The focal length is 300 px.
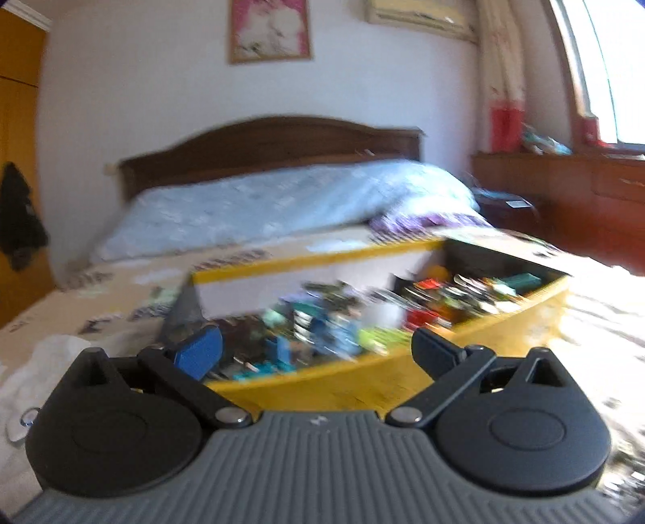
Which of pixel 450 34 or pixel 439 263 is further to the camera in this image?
pixel 450 34

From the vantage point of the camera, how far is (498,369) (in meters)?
0.08

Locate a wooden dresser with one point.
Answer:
[584, 202]

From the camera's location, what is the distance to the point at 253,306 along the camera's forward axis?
1.740 ft

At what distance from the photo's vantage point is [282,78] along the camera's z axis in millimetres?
1798

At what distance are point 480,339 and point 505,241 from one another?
0.82 m

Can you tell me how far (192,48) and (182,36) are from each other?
0.15 m

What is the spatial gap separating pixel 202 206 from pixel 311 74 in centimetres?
119.7

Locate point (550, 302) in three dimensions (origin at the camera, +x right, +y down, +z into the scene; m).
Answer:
(0.286, 0.059, 0.290)

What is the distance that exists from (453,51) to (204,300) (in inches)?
102.80

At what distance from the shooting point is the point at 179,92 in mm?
1695

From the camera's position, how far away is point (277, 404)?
0.710 feet

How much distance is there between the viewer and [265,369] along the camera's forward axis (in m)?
0.22

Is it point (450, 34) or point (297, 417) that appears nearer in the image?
point (297, 417)

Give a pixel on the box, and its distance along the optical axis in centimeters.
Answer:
(362, 378), 22.9 centimeters

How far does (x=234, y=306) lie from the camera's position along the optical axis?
0.52 metres

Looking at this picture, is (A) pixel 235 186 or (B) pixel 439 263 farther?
(A) pixel 235 186

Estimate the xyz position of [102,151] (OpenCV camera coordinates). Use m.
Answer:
(-1.597, -0.764, 1.677)

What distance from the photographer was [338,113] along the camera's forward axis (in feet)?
6.29
